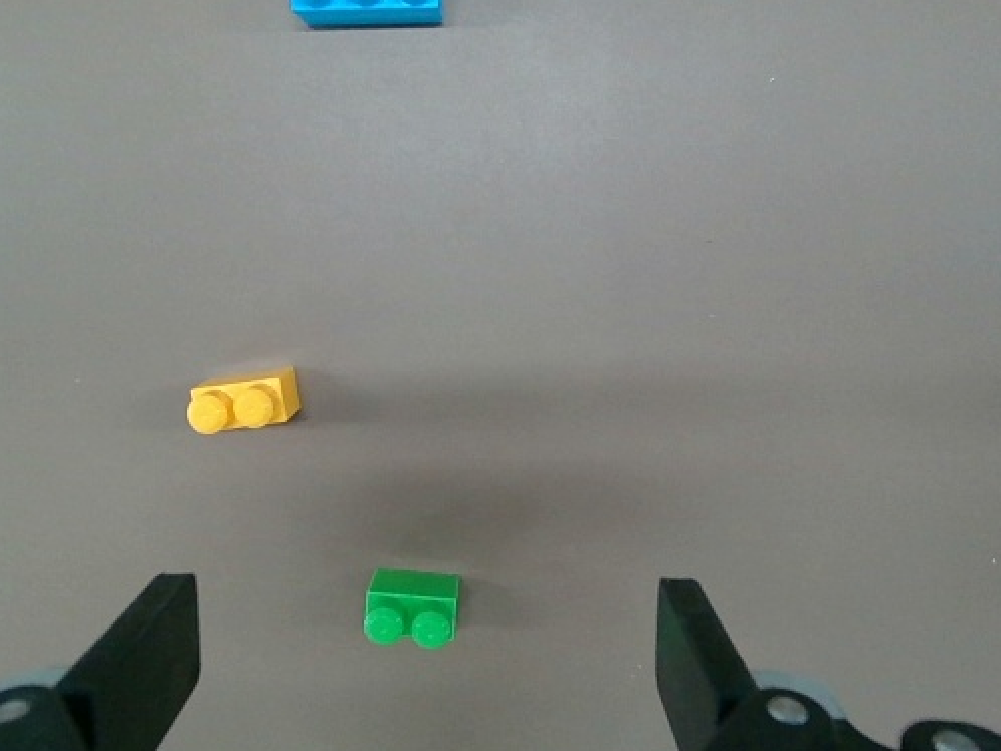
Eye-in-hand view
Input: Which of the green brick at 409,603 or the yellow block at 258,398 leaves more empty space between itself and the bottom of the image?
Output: the yellow block
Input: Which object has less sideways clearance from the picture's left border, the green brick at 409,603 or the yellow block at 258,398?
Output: the yellow block
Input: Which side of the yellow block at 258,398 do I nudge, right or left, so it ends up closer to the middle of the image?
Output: left
